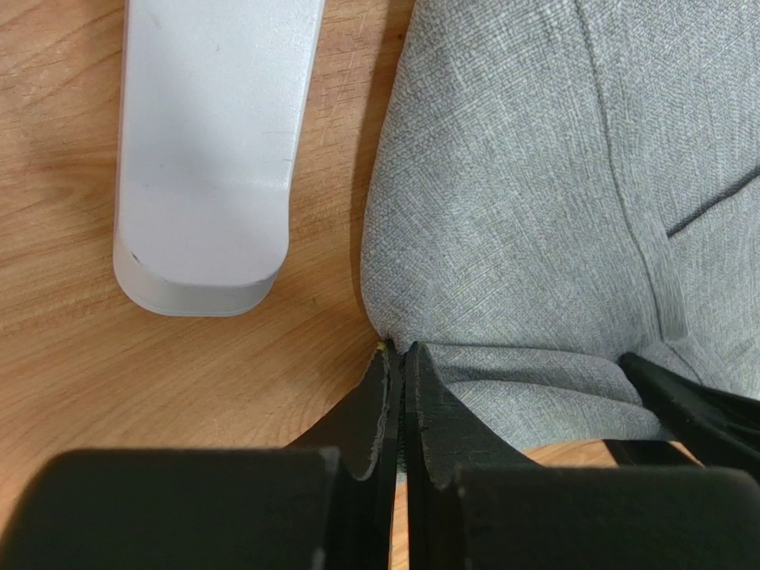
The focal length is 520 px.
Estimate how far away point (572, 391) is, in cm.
18.0
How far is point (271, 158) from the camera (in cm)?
9.2
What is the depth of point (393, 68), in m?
0.114
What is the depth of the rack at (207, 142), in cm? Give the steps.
Physical span ≈ 2.8 cm
Edges: (119, 152), (294, 160)
Span in pixels = √((294 - 119)² + (160 - 152)²) = 175 px
Depth = focal length × physical span / span in pixels = 520 × 2.8 / 175 = 8.3 cm
